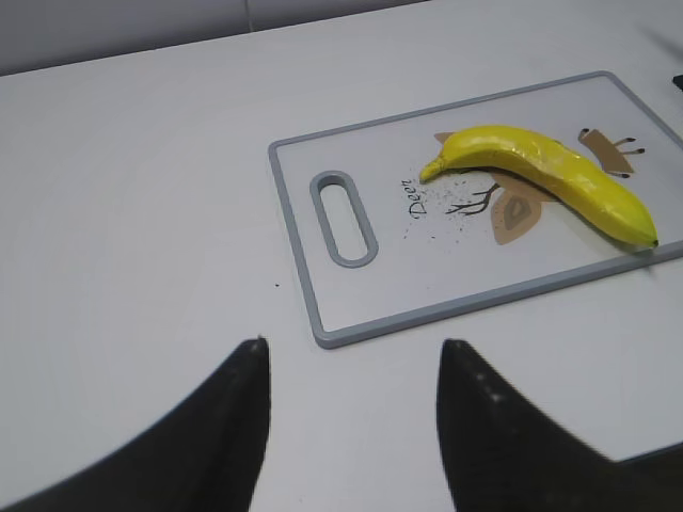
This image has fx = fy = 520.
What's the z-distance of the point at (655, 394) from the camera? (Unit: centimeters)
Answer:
34.1 cm.
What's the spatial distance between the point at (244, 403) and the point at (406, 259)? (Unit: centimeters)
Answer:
31.5 cm.
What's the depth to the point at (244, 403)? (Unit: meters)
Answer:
0.101 m.
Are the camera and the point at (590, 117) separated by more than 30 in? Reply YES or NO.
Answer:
NO.
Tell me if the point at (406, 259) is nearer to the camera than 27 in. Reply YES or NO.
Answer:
YES.
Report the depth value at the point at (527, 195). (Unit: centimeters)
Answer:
44.2 cm.
